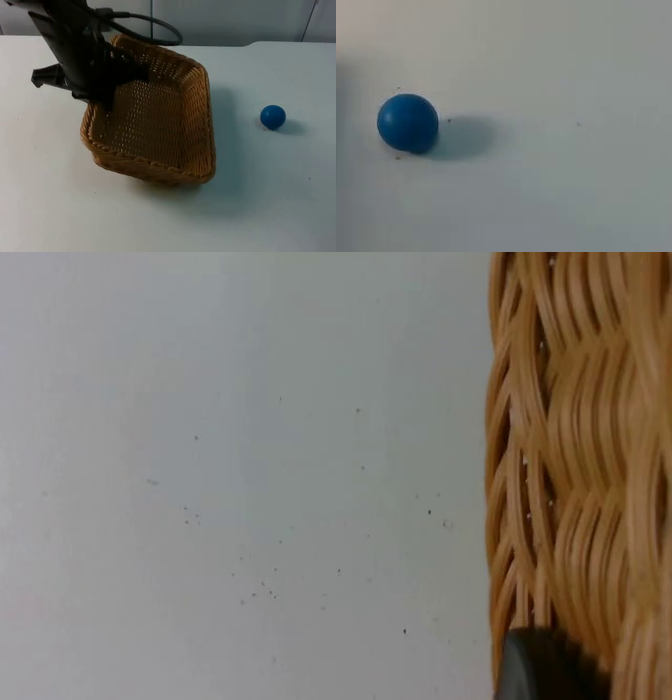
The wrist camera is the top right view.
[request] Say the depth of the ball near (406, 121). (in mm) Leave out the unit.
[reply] 487
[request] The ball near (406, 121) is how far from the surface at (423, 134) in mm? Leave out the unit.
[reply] 16
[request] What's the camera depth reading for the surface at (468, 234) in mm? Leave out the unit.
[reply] 459
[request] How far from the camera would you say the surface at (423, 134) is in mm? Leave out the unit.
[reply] 495
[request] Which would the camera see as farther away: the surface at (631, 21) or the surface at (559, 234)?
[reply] surface at (631, 21)
